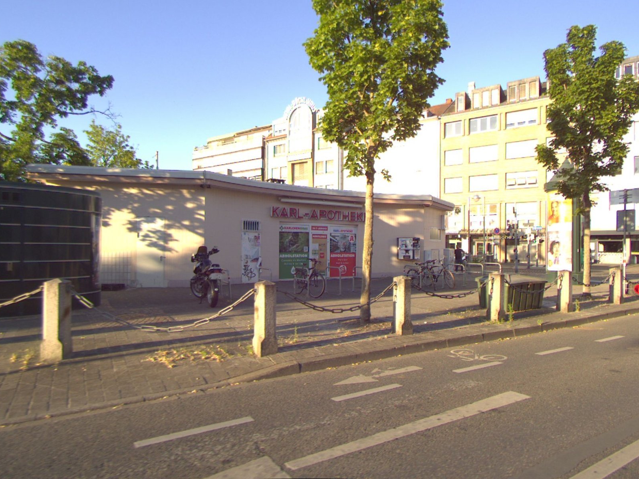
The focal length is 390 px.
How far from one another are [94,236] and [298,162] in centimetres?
4935

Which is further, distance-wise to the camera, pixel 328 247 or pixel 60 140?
pixel 60 140

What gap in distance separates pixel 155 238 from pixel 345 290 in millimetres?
6965

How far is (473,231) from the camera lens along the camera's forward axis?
46894 mm

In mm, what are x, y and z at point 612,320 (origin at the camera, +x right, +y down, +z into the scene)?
(6746, 1789, 9187)

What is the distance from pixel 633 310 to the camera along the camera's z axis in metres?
10.4

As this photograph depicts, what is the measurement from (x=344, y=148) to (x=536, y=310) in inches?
246

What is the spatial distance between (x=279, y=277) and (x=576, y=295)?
10.6 metres

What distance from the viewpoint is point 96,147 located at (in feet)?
85.7

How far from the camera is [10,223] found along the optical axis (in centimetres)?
791

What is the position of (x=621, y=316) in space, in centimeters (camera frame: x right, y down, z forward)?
(723, 178, 957)

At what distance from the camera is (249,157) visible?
62928 millimetres

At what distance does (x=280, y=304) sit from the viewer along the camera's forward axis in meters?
9.49

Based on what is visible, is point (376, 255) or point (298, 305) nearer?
point (298, 305)

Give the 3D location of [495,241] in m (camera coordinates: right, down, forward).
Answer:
(19.22, 0.22, 43.40)

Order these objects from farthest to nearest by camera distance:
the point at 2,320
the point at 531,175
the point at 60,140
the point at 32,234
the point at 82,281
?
the point at 531,175
the point at 60,140
the point at 82,281
the point at 32,234
the point at 2,320

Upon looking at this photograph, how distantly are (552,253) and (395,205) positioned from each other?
7.19m

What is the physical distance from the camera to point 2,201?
25.7 feet

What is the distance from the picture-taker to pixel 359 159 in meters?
7.75

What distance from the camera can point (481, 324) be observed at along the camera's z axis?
797 cm

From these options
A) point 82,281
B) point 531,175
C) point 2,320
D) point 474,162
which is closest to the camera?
point 2,320

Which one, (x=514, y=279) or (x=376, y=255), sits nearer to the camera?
(x=514, y=279)

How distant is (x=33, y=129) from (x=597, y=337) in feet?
69.8
